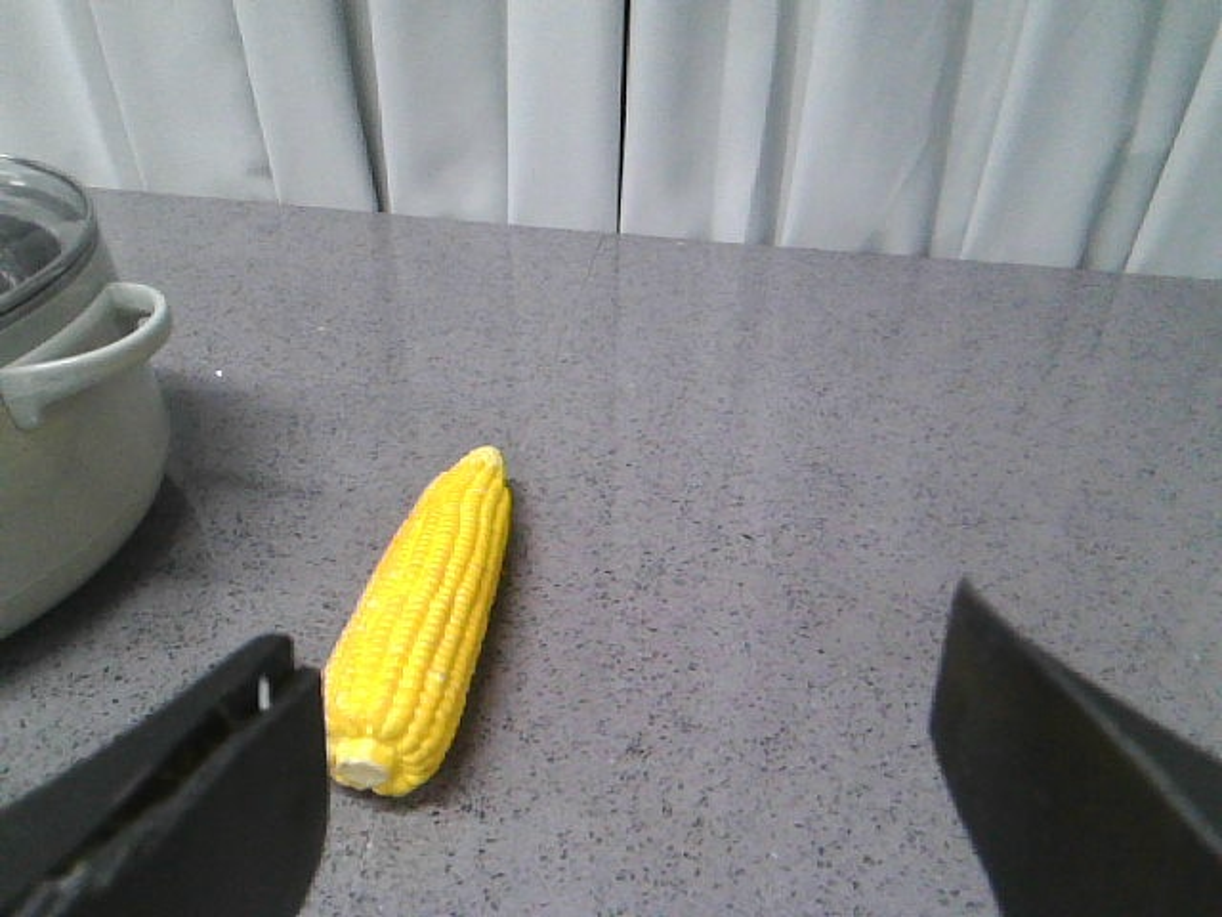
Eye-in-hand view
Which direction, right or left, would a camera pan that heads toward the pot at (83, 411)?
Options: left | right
left
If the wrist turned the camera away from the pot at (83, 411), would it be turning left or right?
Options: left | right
right
